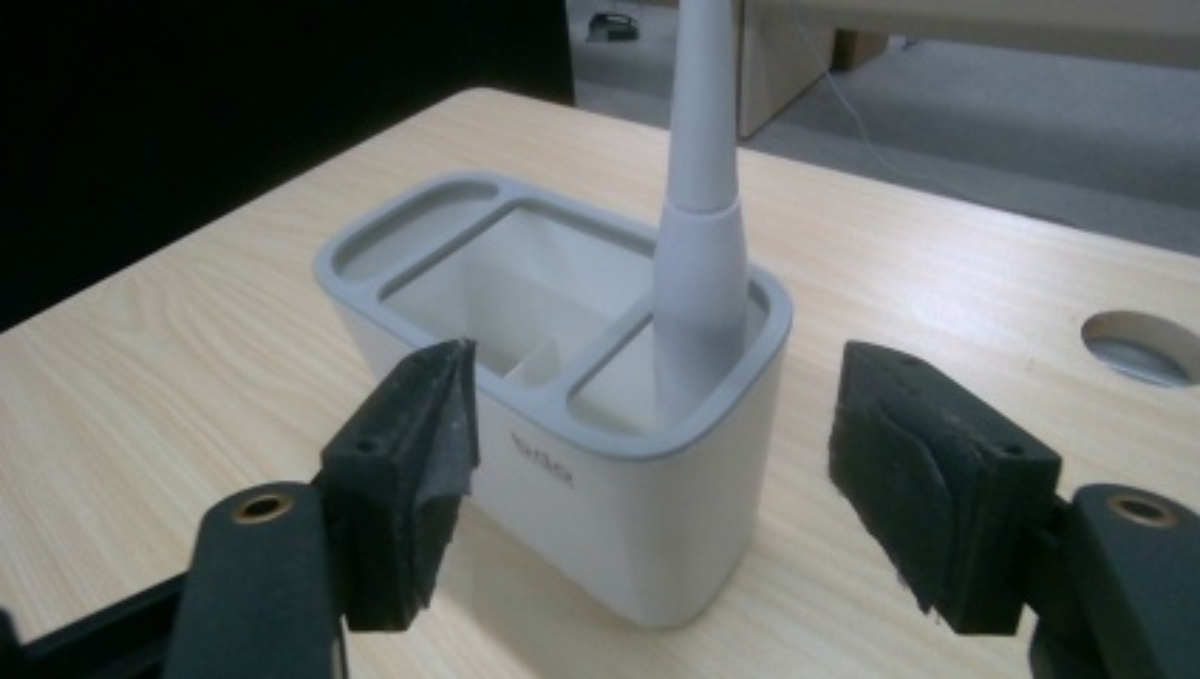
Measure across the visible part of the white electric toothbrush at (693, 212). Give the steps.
Real size ≈ 1.6 cm
Edge pixels: (663, 212), (740, 212)
Apparent size = 740 − 663 = 77 px
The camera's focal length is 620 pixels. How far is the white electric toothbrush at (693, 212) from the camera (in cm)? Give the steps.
Distance = focal length × real size ÷ apparent size = 620 × 1.6 ÷ 77 = 12.9 cm
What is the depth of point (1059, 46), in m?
1.241
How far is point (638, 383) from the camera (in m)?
0.200
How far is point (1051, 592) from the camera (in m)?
0.066
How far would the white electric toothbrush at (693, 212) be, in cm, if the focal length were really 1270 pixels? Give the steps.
Distance = focal length × real size ÷ apparent size = 1270 × 1.6 ÷ 77 = 26.4 cm
